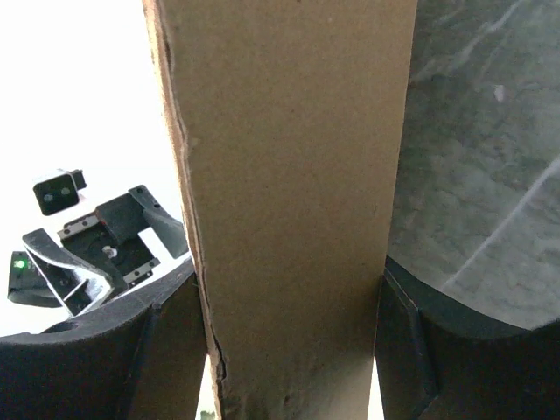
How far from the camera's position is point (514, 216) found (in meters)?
0.134

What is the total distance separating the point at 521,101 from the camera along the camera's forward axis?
0.123 metres

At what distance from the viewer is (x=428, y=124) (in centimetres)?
17.6

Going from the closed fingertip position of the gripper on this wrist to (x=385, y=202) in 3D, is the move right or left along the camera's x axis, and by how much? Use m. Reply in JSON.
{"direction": "right", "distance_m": 0.022}

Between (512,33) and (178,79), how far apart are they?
118 mm

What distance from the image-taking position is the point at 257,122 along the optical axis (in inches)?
2.97

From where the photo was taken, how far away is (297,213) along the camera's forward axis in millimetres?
87

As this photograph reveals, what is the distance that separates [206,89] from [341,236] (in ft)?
0.160

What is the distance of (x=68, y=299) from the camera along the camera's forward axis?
39.5 centimetres

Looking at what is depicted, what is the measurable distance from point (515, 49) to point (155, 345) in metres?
0.141

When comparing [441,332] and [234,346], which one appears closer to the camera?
[441,332]

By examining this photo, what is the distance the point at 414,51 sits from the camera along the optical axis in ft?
0.583

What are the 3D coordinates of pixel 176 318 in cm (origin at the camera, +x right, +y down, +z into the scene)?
(-2.5, 2.6, 9.5)

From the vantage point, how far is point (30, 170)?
0.770 metres

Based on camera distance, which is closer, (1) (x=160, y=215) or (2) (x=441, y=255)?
(2) (x=441, y=255)

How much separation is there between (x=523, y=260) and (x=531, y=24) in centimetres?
8.1

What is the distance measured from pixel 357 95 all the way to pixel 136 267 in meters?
0.427

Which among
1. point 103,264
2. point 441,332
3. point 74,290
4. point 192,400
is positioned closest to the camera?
point 441,332

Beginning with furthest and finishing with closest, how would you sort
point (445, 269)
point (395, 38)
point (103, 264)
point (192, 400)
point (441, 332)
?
point (103, 264) > point (445, 269) > point (192, 400) > point (395, 38) > point (441, 332)

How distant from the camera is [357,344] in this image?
0.378ft

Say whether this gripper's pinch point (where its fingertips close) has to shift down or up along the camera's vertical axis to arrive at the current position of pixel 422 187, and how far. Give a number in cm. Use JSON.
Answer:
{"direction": "up", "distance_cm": 2.9}

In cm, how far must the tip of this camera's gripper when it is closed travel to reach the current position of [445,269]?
8.2

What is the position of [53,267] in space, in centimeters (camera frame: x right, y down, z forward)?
(-22.7, 5.8, 40.0)

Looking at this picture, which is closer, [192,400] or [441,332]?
[441,332]

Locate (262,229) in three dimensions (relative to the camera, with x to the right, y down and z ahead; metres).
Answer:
(-0.004, 0.004, 0.085)

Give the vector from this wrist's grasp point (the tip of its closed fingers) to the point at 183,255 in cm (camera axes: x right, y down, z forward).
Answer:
(-12.2, 3.7, 32.0)

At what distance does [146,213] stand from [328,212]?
405 mm
